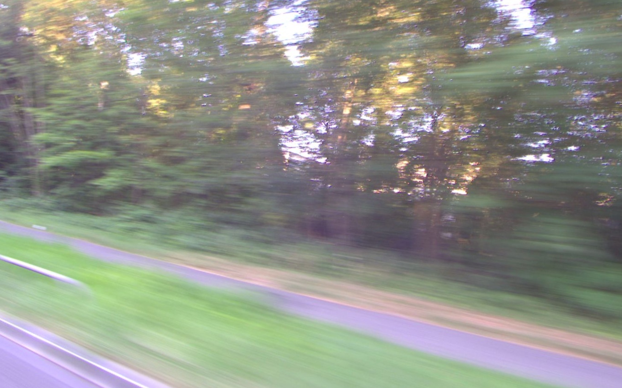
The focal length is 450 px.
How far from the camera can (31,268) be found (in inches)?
250

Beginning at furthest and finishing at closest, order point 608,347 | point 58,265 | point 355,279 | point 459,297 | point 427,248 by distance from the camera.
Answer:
point 427,248 > point 355,279 > point 459,297 > point 58,265 > point 608,347

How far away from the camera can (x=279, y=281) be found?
9116mm

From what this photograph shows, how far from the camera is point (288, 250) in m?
11.2

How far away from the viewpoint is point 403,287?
8.91 meters

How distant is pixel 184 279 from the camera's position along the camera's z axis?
8244 millimetres

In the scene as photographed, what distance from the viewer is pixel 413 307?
7.77 m

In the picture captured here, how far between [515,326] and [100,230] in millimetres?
12001

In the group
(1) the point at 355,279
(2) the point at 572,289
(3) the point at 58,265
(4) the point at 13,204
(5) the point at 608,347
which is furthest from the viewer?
(4) the point at 13,204

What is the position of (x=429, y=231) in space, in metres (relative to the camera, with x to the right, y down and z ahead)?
(3.30, 1.01, 12.50)

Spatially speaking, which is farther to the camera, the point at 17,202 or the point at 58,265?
the point at 17,202

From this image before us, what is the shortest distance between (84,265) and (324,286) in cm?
432

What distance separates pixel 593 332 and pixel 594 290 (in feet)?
3.28

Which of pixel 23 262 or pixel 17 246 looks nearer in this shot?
pixel 23 262

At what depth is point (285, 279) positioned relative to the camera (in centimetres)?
933

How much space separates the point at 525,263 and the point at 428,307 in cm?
191

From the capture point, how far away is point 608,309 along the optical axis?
7.27m

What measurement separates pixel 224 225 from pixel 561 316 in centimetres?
1166

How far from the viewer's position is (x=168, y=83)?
12.6 meters

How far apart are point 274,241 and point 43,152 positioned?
46.6ft

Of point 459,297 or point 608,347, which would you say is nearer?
point 608,347

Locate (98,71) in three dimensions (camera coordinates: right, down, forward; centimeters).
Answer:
(-821, -454, 1777)

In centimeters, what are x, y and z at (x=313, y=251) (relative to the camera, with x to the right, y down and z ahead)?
(7, 127, 1020)
